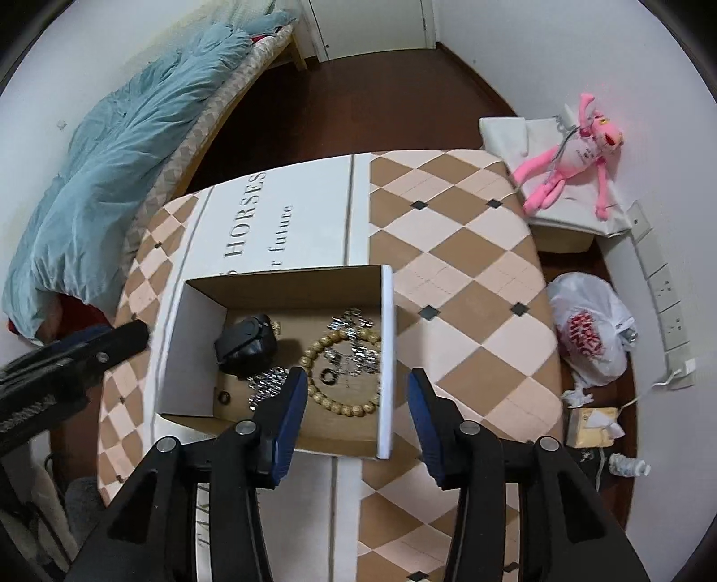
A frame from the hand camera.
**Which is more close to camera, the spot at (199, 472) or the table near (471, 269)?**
The spot at (199, 472)

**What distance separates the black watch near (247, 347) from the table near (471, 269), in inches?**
8.0 in

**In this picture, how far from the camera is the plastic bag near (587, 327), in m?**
0.414 m

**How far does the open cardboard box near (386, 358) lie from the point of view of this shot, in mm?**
152 mm

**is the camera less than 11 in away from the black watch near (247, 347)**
Yep

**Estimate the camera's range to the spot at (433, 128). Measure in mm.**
965 mm

